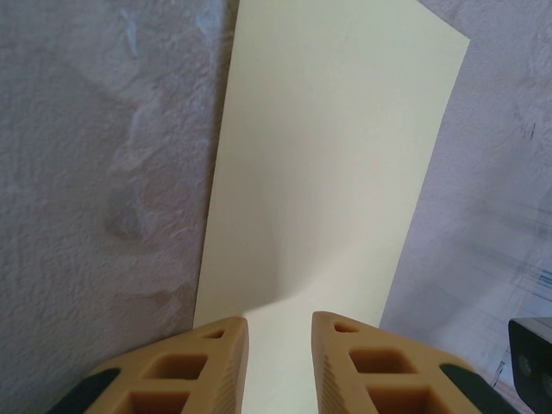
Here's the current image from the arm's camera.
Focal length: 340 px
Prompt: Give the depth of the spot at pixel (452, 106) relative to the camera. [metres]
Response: Approximately 0.130 metres.

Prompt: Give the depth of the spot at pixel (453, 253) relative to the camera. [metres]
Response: Approximately 0.193 metres.

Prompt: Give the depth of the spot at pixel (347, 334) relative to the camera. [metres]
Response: Approximately 0.076 metres.

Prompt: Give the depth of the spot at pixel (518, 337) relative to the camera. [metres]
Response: Approximately 0.168 metres.

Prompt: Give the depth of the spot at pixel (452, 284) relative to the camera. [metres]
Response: Approximately 0.213 metres.

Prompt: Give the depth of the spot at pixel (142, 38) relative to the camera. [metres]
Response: Approximately 0.053 metres.

